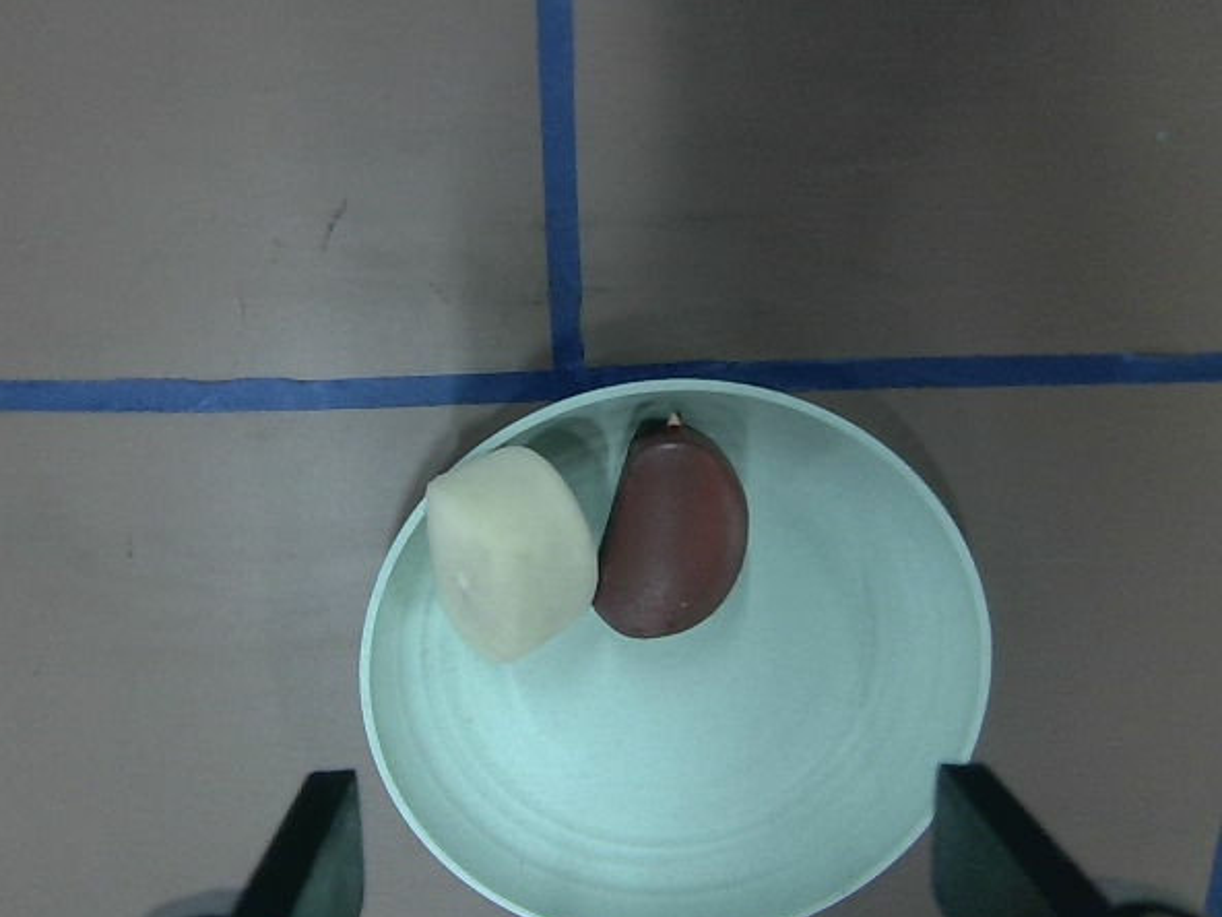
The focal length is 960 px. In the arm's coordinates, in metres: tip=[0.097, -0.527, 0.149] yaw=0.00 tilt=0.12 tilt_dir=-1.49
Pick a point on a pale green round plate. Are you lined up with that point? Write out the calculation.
Pale green round plate: pixel (711, 781)
Where the gripper would land: (607, 549)
Offset right in the picture ≈ 0.037 m
Offset up in the picture ≈ -0.101 m
Picture right, in the arm's axes = (cos(yaw), sin(yaw)) = (cos(0.00), sin(0.00)) = (1.000, 0.000)
Picture up, in the arm's axes = (-sin(yaw), cos(yaw)) = (0.000, 1.000)
Move = offset right × picture right + offset up × picture up = 0.037 × (1.000, 0.000) + (-0.101) × (0.000, 1.000) = (0.037, -0.101) m
New position = tip + move = (0.097, -0.527) + (0.037, -0.101) = (0.134, -0.628) m
Distance to move = √(0.037² + (-0.101)²) = 0.108 m
Lined up (within 0.02 m)? 0.108 ≥ 0.02, so no
